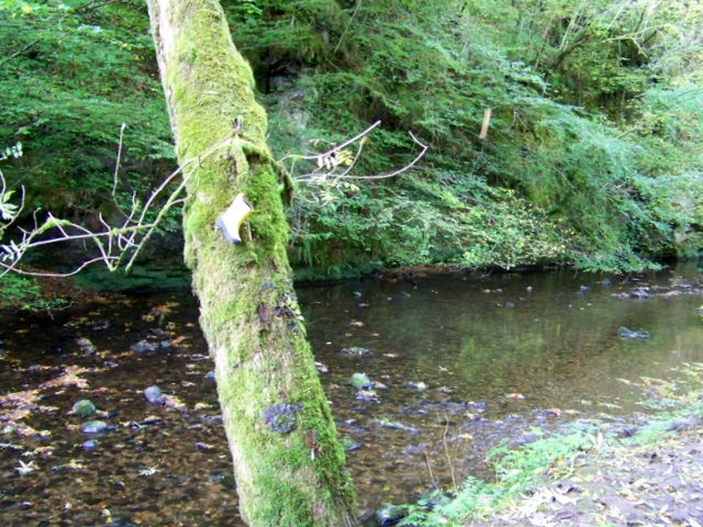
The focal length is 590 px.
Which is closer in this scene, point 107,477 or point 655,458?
point 655,458

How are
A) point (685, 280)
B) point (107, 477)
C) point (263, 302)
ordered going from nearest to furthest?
point (263, 302) → point (107, 477) → point (685, 280)

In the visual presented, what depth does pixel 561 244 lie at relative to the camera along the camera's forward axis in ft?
37.9

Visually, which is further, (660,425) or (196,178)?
(660,425)

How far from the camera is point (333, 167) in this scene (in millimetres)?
2498

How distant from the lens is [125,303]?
9898 mm

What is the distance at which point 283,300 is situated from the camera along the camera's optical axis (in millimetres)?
2475

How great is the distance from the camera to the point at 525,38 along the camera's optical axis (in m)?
15.5

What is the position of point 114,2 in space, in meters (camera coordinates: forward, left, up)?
(8.34, 3.32, 3.66)

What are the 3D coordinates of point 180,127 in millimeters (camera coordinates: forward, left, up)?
(2869, 825, 655)

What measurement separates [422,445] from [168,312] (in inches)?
218

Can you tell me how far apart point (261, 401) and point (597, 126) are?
12461mm

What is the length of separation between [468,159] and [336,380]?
7.64m

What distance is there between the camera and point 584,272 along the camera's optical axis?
15883mm

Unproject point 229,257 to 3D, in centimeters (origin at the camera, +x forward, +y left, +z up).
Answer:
(248, 51, 3)

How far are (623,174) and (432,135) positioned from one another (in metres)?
4.24

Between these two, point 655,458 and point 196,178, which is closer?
point 196,178

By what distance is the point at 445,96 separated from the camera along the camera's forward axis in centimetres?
1198

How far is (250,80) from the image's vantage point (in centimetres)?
302

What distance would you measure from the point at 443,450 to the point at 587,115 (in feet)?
42.1

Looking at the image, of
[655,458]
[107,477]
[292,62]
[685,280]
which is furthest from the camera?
[685,280]

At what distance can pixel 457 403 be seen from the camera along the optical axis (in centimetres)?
641

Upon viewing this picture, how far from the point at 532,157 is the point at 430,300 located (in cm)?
446
